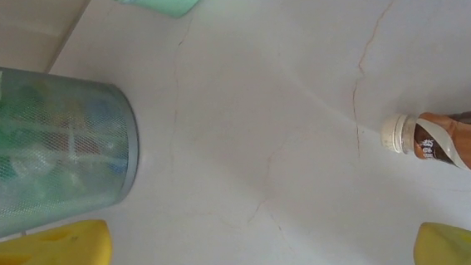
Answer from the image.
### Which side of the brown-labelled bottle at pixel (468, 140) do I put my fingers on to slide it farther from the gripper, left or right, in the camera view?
left

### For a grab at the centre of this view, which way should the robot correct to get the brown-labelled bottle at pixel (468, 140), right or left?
right

